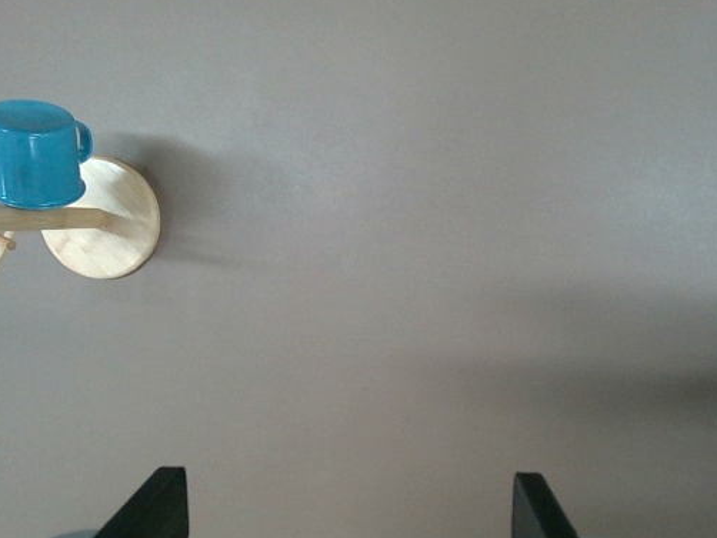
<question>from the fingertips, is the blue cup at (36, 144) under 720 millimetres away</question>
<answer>Yep.</answer>
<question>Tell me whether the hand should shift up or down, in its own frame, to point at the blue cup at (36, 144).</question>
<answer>Up.</answer>
